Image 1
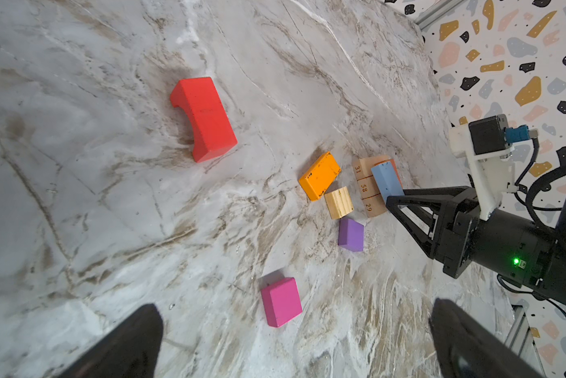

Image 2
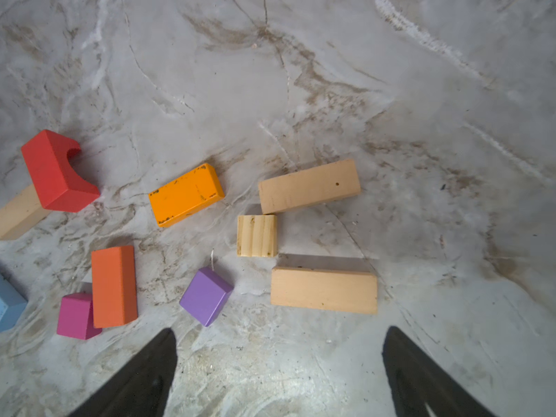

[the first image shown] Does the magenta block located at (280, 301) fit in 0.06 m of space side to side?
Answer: Yes
